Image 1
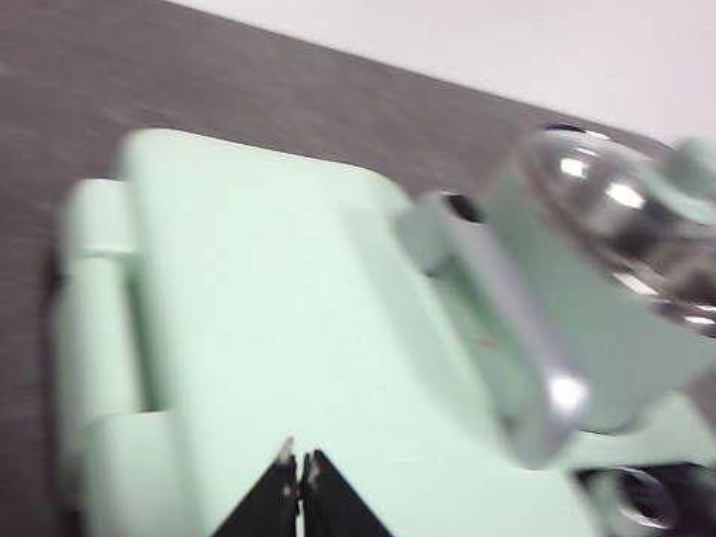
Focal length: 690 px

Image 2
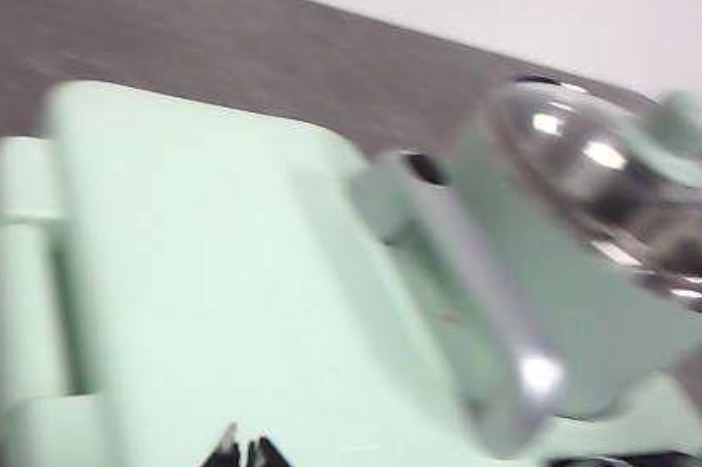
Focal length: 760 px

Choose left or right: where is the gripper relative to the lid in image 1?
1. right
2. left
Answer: 2. left
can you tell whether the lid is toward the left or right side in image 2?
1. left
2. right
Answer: 2. right
